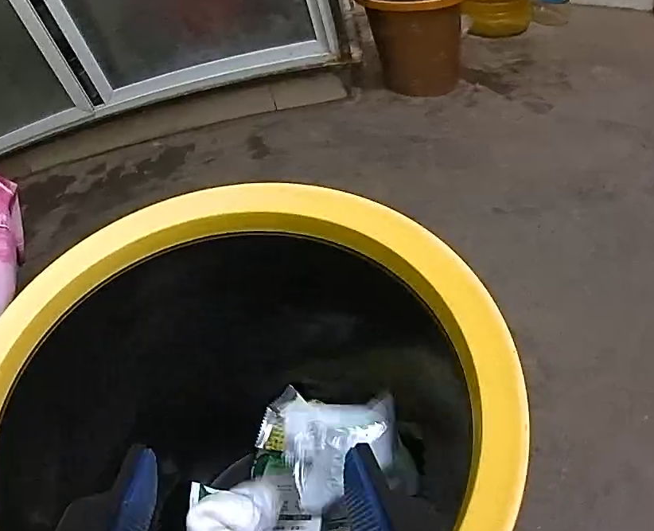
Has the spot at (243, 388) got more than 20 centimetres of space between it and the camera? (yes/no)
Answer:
yes
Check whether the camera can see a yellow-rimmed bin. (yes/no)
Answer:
yes
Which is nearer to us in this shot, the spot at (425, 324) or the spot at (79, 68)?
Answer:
the spot at (425, 324)
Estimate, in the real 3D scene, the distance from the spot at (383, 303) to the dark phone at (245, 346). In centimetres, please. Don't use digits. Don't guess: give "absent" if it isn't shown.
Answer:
absent
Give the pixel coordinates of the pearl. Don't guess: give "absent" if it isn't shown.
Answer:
absent
